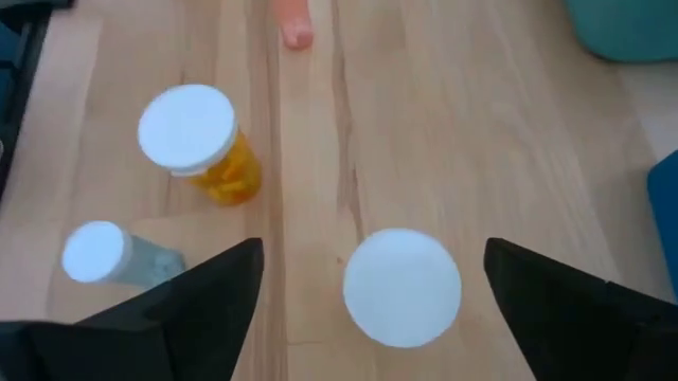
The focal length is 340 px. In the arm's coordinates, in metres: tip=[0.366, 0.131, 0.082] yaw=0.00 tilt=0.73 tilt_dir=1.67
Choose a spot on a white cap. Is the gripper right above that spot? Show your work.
White cap: at (400, 275)
Spot straight below the gripper: (373, 262)
Offset right in the image: about 0.010 m
Offset up in the image: about -0.005 m
Image right, in the arm's axes = (cos(yaw), sin(yaw)) = (cos(0.00), sin(0.00)) = (1.000, 0.000)
Image up, in the arm's axes = (-sin(yaw), cos(yaw)) = (0.000, 1.000)
Move = offset right * image right + offset up * image up = 0.010 * (1.000, 0.000) + (-0.005) * (0.000, 1.000) = (0.010, -0.005) m
Goal = tip + move = (0.366, 0.131) + (0.010, -0.005) = (0.376, 0.126) m
Length of the move = sqrt(0.010^2 + (-0.005)^2) = 0.011 m
Lined up (within 0.02 m)? 0.011 < 0.02, so yes
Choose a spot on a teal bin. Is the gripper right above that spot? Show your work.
Teal bin: at (627, 28)
Spot straight below the gripper: (373, 262)
Offset right in the image: about 0.155 m
Offset up in the image: about 0.143 m
Image right, in the arm's axes = (cos(yaw), sin(yaw)) = (cos(0.00), sin(0.00)) = (1.000, 0.000)
Image up, in the arm's axes = (-sin(yaw), cos(yaw)) = (0.000, 1.000)
Move = offset right * image right + offset up * image up = 0.155 * (1.000, 0.000) + 0.143 * (0.000, 1.000) = (0.155, 0.143) m
Goal = tip + move = (0.366, 0.131) + (0.155, 0.143) = (0.521, 0.274) m
Length of the move = sqrt(0.155^2 + 0.143^2) = 0.211 m
Lined up (within 0.02 m)? 0.211 >= 0.02, so no
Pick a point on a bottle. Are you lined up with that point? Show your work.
Bottle: at (107, 255)
Spot straight below the gripper: (373, 262)
Offset right in the image: about -0.111 m
Offset up in the image: about 0.004 m
Image right, in the arm's axes = (cos(yaw), sin(yaw)) = (cos(0.00), sin(0.00)) = (1.000, 0.000)
Image up, in the arm's axes = (-sin(yaw), cos(yaw)) = (0.000, 1.000)
Move = offset right * image right + offset up * image up = -0.111 * (1.000, 0.000) + 0.004 * (0.000, 1.000) = (-0.111, 0.004) m
Goal = tip + move = (0.366, 0.131) + (-0.111, 0.004) = (0.255, 0.135) m
Length of the move = sqrt((-0.111)^2 + 0.004^2) = 0.111 m
Lined up (within 0.02 m)? 0.111 >= 0.02, so no
